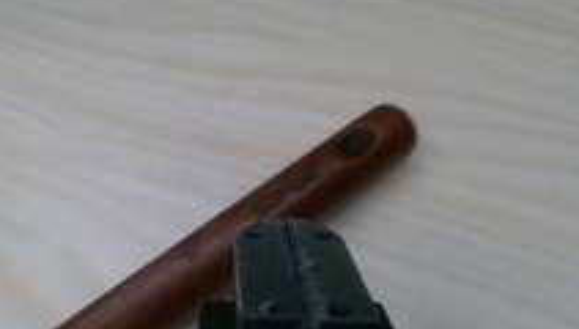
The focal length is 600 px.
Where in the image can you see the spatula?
(220,253)

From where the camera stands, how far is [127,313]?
0.144 m

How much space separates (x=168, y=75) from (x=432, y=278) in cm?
11.6

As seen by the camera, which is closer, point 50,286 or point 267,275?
point 267,275

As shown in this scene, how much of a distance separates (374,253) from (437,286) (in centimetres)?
1.9

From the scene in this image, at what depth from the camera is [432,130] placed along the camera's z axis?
201 mm

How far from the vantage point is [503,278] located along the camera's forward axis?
0.168 metres

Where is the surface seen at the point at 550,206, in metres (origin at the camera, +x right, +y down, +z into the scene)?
(0.075, 0.013, 0.182)

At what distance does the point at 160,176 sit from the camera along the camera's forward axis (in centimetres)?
18.9

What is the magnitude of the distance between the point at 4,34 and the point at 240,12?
9.4 cm

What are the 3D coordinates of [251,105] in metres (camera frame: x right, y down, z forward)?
(-0.014, -0.020, 0.208)

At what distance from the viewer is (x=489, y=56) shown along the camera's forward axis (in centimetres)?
22.1

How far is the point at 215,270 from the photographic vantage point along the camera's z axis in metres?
0.153

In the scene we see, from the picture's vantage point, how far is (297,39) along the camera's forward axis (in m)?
0.227

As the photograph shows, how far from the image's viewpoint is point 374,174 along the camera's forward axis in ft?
0.581

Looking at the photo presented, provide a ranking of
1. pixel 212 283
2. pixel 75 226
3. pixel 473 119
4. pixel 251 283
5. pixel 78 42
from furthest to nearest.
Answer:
pixel 78 42, pixel 473 119, pixel 75 226, pixel 212 283, pixel 251 283

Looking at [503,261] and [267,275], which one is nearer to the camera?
[267,275]

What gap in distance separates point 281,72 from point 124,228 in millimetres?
81
